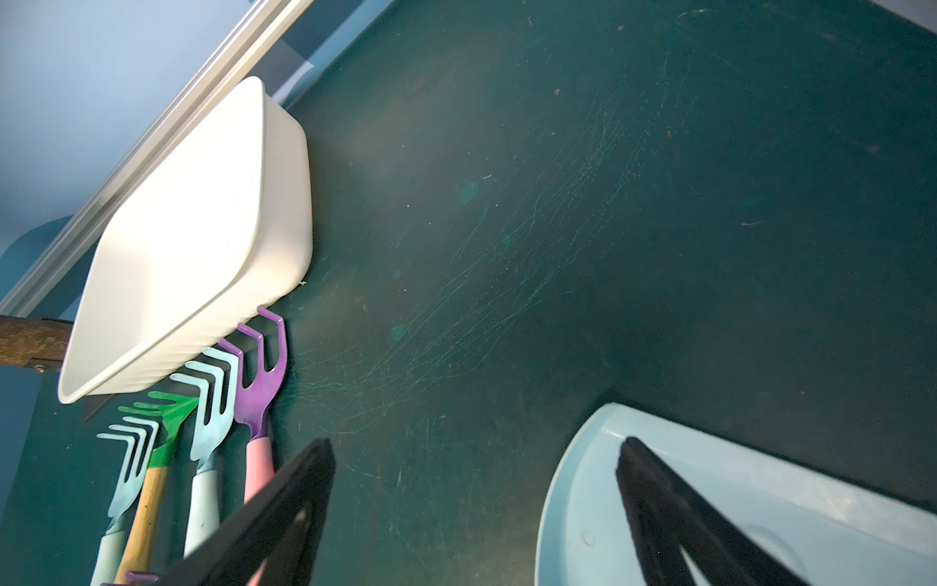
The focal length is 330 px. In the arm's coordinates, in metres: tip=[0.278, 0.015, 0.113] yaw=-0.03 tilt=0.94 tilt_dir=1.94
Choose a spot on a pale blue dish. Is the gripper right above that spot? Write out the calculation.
Pale blue dish: pixel (582, 481)
Spot straight below the gripper: (557, 448)
Offset right in the image ~ 0.012 m
Offset up in the image ~ -0.014 m
Image right, in the arm's axes = (cos(yaw), sin(yaw)) = (cos(-0.03), sin(-0.03)) = (1.000, -0.030)
Image up, in the arm's axes = (-sin(yaw), cos(yaw)) = (0.030, 1.000)
Move = offset right * image right + offset up * image up = 0.012 * (1.000, -0.030) + (-0.014) * (0.030, 1.000) = (0.012, -0.014) m
New position = tip + move = (0.278, 0.015) + (0.012, -0.014) = (0.290, 0.001) m
Length of the move = sqrt(0.012**2 + (-0.014)**2) = 0.018 m
Lined up (within 0.02 m)? 0.018 < 0.02, so yes
